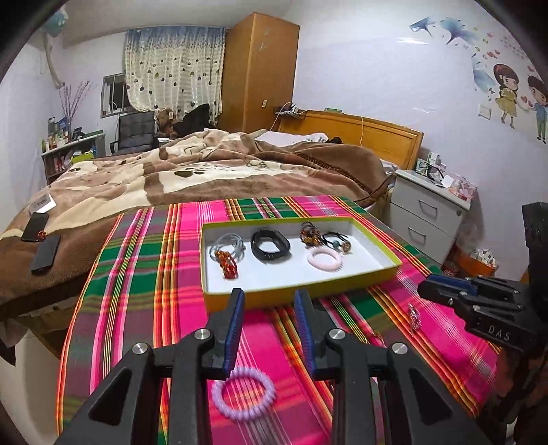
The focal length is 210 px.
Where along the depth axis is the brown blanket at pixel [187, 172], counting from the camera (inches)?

Relative to the camera, the brown blanket at pixel [187, 172] sits at a depth of 31.5 inches.

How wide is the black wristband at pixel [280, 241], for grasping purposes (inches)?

To fit around the black wristband at pixel [280, 241], the fingers should spread 2.3 inches.

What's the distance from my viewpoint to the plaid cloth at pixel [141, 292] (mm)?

The plaid cloth at pixel [141, 292] is at a depth of 222 millimetres.

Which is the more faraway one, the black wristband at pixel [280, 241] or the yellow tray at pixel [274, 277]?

When the black wristband at pixel [280, 241] and the yellow tray at pixel [274, 277] are compared by camera distance, the farther is the black wristband.

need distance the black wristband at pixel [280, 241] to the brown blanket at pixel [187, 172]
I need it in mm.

Measured point to point, the black wristband at pixel [280, 241] and the brown blanket at pixel [187, 172] are 660 millimetres apart.

